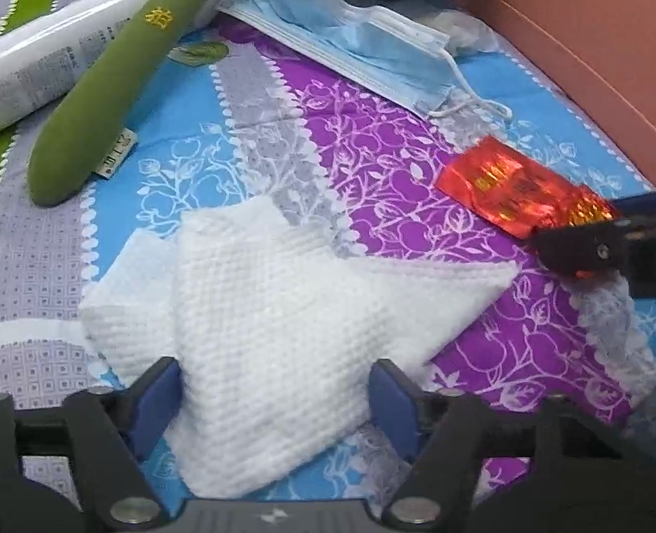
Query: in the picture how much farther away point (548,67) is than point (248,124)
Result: 78 mm.
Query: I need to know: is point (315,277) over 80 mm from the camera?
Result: Yes.
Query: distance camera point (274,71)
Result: 289 mm.
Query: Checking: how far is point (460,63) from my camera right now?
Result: 327 mm.
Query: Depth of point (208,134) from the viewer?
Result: 246 mm.
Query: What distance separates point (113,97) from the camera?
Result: 222 mm.
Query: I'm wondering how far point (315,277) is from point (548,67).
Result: 291 mm.
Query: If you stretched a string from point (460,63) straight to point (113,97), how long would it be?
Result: 246 mm.
